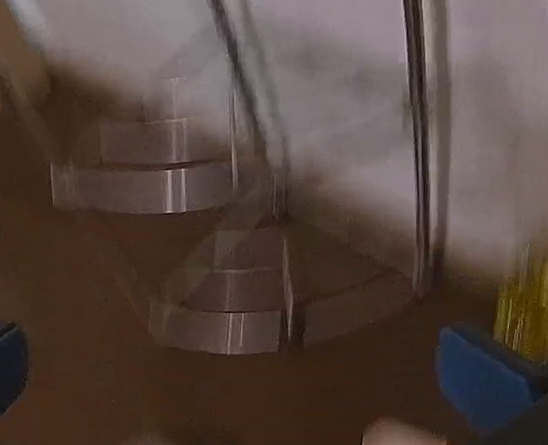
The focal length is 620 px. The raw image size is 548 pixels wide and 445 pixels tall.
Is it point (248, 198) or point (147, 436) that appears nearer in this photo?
point (147, 436)

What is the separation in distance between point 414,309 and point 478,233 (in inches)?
8.96

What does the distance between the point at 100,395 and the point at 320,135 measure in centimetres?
62.8

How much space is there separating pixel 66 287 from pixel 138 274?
0.537ft

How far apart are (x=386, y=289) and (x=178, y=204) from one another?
504 mm

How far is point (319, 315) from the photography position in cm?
116.9

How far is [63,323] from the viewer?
125.2 cm

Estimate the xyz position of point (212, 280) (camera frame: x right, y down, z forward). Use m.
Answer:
(-0.119, 0.114, 1.240)

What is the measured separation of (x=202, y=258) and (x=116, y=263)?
0.20m

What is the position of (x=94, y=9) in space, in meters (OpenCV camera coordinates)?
(-0.390, -0.463, 1.294)

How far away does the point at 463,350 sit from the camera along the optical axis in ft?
0.37

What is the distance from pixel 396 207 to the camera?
3.509 feet

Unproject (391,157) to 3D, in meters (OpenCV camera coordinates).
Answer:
(0.184, -0.100, 0.976)

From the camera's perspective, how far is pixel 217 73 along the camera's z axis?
1.16 m

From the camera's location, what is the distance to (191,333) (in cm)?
118.8

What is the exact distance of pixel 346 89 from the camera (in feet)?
3.06

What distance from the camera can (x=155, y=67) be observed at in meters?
1.31

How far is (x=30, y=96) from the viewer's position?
5.790 ft

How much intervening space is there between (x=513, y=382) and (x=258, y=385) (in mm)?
1046

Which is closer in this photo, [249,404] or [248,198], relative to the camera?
[249,404]

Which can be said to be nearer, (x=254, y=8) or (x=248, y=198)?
(x=254, y=8)
